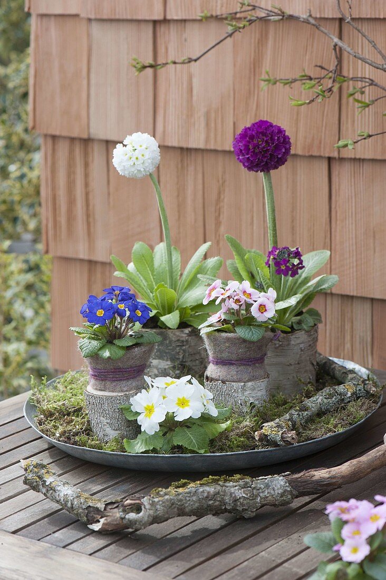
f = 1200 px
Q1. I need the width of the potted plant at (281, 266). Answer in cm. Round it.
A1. Roughly 13 cm

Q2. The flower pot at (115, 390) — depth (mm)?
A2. Roughly 1419 mm

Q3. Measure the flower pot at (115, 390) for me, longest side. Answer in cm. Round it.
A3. Roughly 11 cm

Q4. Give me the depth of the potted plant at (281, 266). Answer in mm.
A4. Roughly 1526 mm

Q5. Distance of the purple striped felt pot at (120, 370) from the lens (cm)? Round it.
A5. Roughly 142 cm

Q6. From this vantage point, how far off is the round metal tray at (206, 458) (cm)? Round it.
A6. Roughly 136 cm

